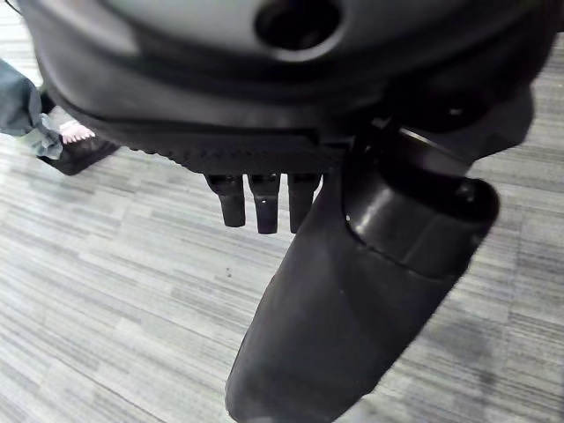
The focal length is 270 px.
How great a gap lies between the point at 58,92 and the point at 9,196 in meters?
1.270

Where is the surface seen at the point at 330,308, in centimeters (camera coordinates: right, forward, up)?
(0.9, 7.0, -2.2)

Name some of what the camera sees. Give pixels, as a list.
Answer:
- floor (105, 291)

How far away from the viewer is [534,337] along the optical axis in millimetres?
517

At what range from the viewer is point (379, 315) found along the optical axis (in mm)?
64

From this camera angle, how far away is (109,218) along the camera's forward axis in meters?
0.788

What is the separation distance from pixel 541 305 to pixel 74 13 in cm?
74.4

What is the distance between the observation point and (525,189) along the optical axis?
0.602 metres

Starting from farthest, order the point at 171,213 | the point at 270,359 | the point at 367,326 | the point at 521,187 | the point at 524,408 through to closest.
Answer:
the point at 171,213 > the point at 521,187 > the point at 524,408 > the point at 270,359 > the point at 367,326

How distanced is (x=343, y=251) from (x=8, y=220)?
1.258 m

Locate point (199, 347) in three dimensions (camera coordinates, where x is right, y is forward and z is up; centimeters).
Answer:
(-22.6, 62.2, -28.9)

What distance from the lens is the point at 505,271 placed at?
560 mm

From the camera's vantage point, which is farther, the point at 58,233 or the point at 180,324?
the point at 58,233

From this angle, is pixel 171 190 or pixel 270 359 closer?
pixel 270 359

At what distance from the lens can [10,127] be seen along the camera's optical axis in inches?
27.56

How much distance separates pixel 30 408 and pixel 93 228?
0.476 m

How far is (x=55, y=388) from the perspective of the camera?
650 millimetres

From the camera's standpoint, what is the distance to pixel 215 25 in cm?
3.9
